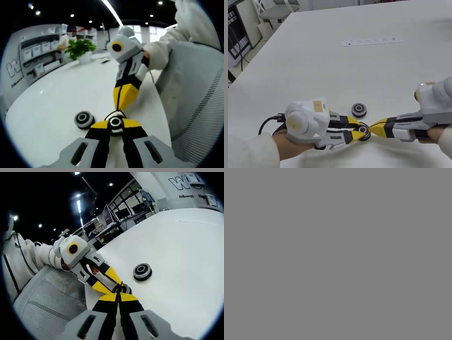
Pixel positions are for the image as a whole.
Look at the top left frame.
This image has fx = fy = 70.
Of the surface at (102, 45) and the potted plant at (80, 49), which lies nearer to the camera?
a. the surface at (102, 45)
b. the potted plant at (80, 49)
b. the potted plant at (80, 49)
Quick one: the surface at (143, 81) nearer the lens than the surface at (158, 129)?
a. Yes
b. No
b. No
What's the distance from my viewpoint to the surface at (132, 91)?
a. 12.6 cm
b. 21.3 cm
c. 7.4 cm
a. 12.6 cm
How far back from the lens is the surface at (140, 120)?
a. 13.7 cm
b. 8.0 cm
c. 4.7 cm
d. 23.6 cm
a. 13.7 cm
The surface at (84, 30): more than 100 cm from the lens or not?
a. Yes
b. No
a. Yes
